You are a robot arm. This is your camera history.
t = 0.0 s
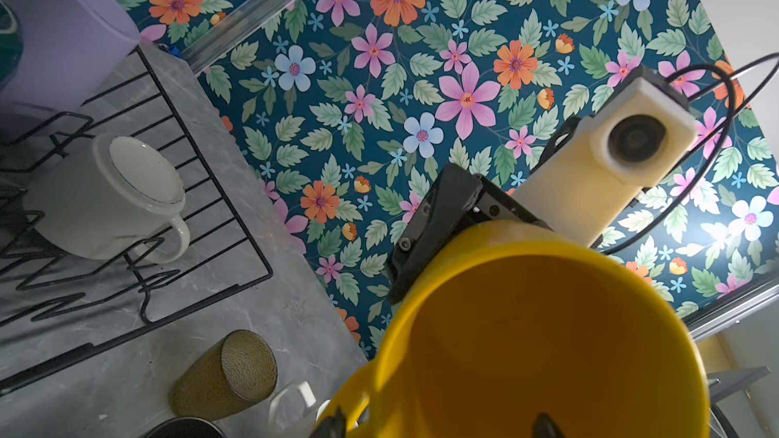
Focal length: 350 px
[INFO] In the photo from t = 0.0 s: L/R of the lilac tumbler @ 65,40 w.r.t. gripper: left
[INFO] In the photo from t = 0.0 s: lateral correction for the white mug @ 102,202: left
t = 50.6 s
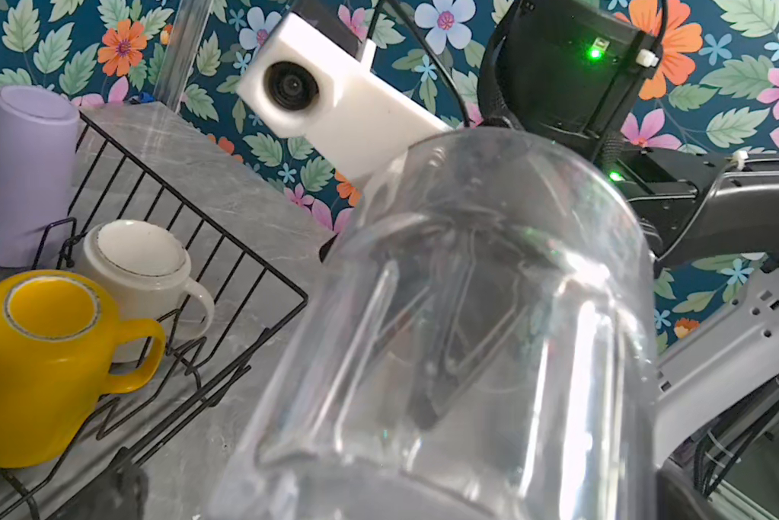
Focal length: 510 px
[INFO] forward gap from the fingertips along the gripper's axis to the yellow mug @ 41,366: 6.5 inches
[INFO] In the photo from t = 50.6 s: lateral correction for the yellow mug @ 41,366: left
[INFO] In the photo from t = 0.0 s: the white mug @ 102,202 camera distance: 11.4 inches
